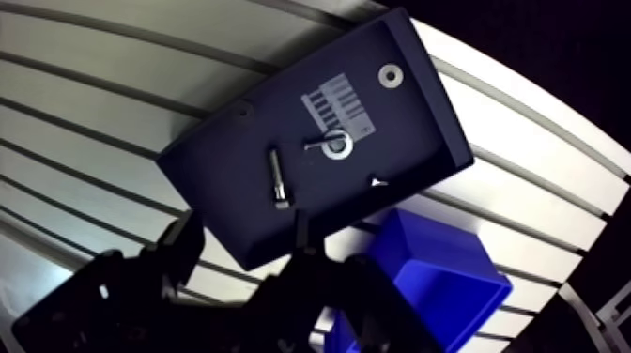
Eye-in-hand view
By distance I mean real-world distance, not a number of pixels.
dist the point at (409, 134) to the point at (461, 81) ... 0.06 m.
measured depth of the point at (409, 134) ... 0.26 m.
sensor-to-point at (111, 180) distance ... 0.30 m.
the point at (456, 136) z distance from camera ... 0.24 m.
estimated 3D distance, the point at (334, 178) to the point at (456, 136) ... 0.10 m.
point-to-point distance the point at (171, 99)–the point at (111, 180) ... 0.11 m.
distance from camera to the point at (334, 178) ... 0.29 m.
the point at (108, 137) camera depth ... 0.29 m.
